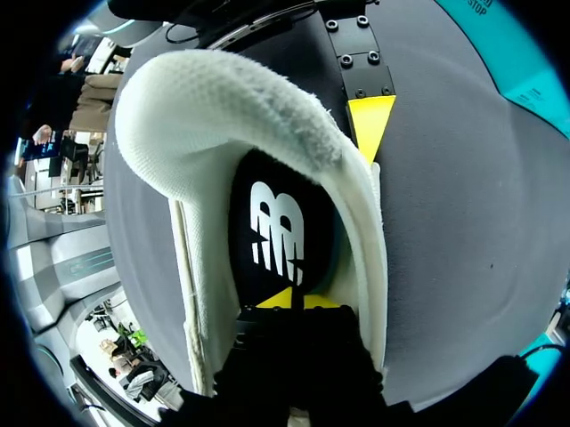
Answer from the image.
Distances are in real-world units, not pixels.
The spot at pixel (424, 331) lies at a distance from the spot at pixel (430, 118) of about 0.174 meters.
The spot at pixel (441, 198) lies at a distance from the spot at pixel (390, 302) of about 0.085 meters.
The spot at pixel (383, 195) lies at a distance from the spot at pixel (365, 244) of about 0.072 meters.
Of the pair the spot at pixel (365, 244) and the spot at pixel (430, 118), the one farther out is the spot at pixel (430, 118).
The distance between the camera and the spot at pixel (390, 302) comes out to 0.122 meters.
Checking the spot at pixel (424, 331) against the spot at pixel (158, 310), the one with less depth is the spot at pixel (424, 331).
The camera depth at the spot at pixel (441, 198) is 0.102 meters.
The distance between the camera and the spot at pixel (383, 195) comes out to 0.113 meters.
